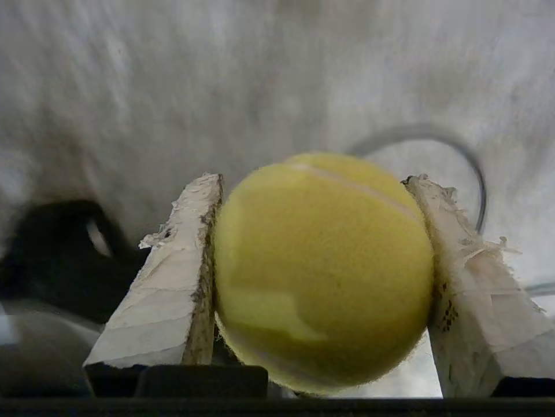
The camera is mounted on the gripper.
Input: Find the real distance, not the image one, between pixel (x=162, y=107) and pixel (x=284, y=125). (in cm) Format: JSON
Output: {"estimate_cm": 15.0}
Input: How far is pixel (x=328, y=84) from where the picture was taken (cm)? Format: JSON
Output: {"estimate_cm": 42.9}
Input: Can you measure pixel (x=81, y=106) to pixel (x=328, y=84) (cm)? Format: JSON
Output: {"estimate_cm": 30.3}
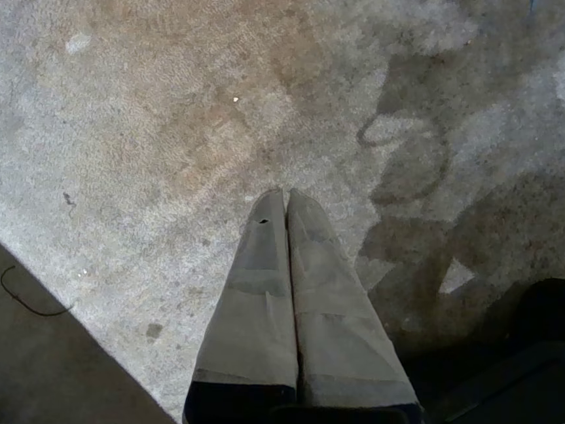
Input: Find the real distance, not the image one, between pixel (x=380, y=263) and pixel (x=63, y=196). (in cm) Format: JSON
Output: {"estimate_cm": 37.6}
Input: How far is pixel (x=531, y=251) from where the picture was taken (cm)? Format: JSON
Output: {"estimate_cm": 50.2}
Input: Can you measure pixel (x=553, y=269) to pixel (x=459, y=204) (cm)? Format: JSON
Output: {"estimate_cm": 13.8}
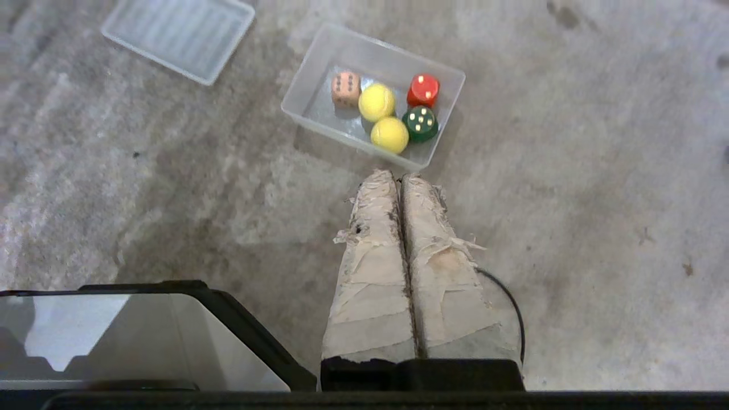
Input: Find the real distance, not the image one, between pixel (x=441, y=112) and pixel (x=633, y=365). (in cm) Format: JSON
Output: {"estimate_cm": 51.8}
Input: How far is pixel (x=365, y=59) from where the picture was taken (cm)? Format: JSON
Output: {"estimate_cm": 65.0}
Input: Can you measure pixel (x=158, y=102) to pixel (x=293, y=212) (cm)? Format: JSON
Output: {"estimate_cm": 35.1}
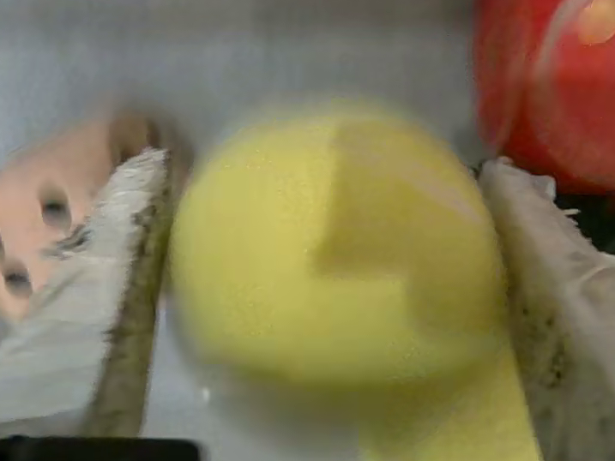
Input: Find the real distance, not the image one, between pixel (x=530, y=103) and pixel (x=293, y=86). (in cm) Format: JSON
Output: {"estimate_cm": 7.0}
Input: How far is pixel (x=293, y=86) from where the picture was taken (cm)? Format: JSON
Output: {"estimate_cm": 16.2}
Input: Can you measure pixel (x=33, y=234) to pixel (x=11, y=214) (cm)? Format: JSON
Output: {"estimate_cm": 0.7}
